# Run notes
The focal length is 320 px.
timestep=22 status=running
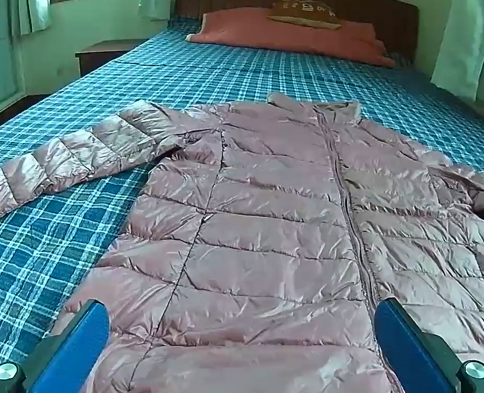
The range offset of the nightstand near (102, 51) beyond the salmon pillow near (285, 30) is 20.6 cm.
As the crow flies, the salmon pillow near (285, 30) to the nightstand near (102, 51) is 101.2 cm.
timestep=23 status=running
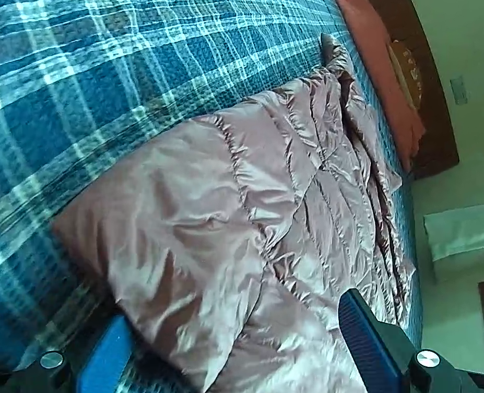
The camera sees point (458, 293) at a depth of 103.8 cm.
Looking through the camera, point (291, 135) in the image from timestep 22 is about 53.8 cm away.
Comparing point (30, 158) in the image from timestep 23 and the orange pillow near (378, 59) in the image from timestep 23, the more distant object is the orange pillow near (378, 59) in the image from timestep 23.
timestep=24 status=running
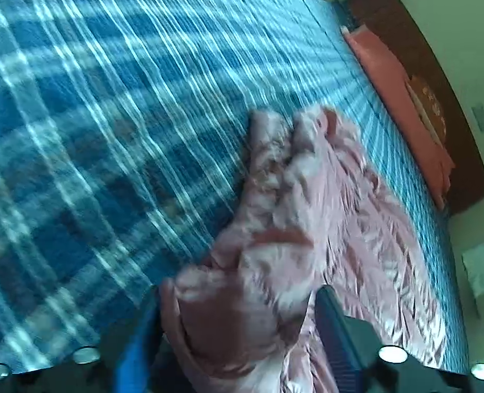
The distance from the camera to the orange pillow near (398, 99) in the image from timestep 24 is 128.3 cm.
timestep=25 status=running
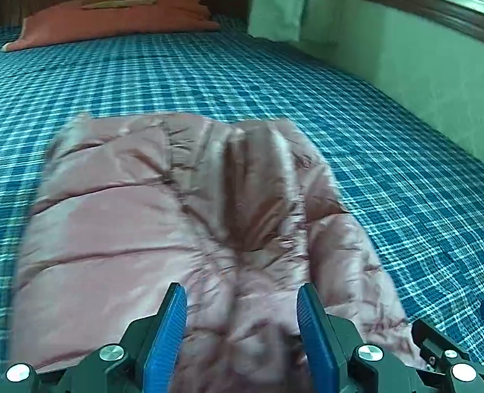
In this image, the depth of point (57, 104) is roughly 55.0 cm.
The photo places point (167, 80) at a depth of 66.7 cm.
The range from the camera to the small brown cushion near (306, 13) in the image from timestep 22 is 135.5 cm.
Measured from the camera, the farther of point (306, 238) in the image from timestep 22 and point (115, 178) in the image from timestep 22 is point (115, 178) in the image from timestep 22.
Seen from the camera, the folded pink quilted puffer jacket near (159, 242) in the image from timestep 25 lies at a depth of 19.4 cm.
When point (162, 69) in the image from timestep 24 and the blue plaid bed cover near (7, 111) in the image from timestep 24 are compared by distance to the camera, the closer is the blue plaid bed cover near (7, 111) in the image from timestep 24.
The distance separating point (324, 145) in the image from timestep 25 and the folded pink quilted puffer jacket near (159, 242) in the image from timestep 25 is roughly 38.2 cm.
